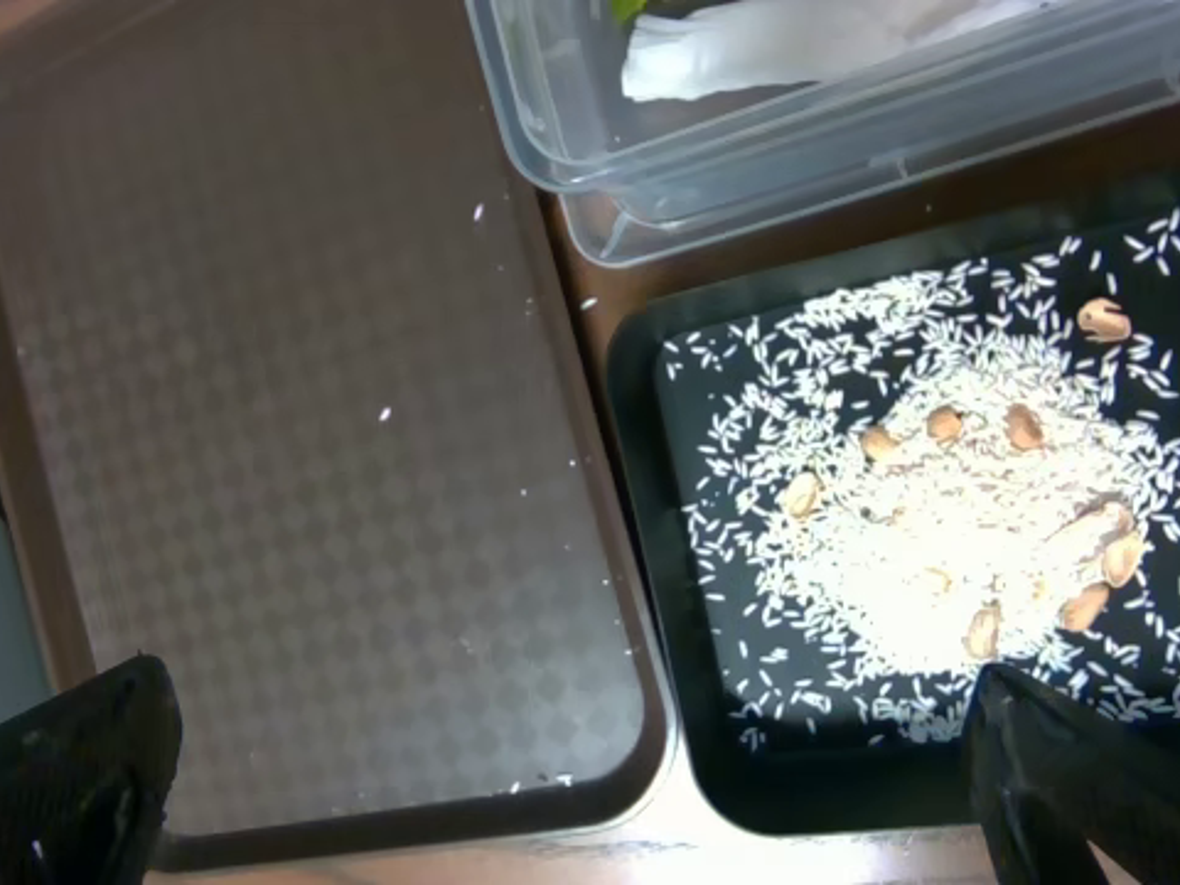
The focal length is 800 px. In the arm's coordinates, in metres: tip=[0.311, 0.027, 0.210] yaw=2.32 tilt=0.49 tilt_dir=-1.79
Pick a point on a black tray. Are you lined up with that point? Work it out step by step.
Black tray: at (827, 782)
Where the gripper would land: (726, 514)
Error right in the image ≈ 0.038 m
Error up in the image ≈ -0.097 m
Image right, in the arm's axes = (cos(yaw), sin(yaw)) = (cos(2.32), sin(2.32)) = (-0.681, 0.732)
Image up, in the arm's axes = (-sin(yaw), cos(yaw)) = (-0.732, -0.681)
Move = error right × image right + error up × image up = 0.038 × (-0.681, 0.732) + (-0.097) × (-0.732, -0.681) = (0.045, 0.094) m
New position = tip + move = (0.311, 0.027) + (0.045, 0.094) = (0.356, 0.121) m
Distance to move = √(0.045² + 0.094²) = 0.104 m
Lined up (within 0.02 m)? 0.104 ≥ 0.02, so no
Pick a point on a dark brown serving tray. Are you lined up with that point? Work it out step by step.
Dark brown serving tray: at (308, 490)
Where the gripper would land: (726, 514)
Error right in the image ≈ -0.183 m
Error up in the image ≈ 0.003 m
Image right, in the arm's axes = (cos(yaw), sin(yaw)) = (cos(2.32), sin(2.32)) = (-0.681, 0.732)
Image up, in the arm's axes = (-sin(yaw), cos(yaw)) = (-0.732, -0.681)
Move = error right × image right + error up × image up = -0.183 × (-0.681, 0.732) + 0.003 × (-0.732, -0.681) = (0.122, -0.136) m
New position = tip + move = (0.311, 0.027) + (0.122, -0.136) = (0.433, -0.109) m
Distance to move = √(0.122² + (-0.136)²) = 0.183 m
Lined up (within 0.02 m)? 0.183 ≥ 0.02, so no
